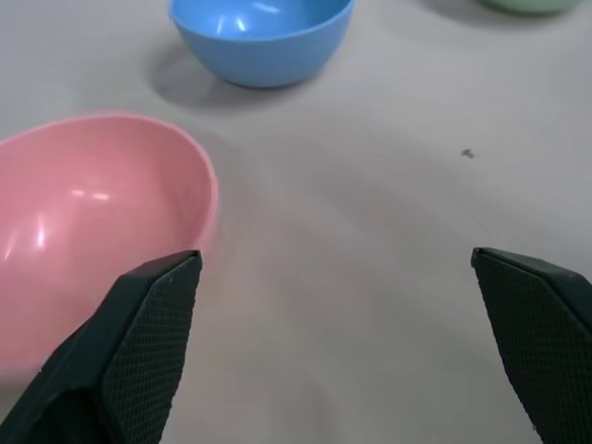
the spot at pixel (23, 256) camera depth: 211 mm.
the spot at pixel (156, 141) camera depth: 213 mm.
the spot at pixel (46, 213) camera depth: 220 mm.
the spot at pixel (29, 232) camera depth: 215 mm.
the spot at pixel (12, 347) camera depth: 184 mm.
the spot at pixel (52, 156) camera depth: 217 mm.
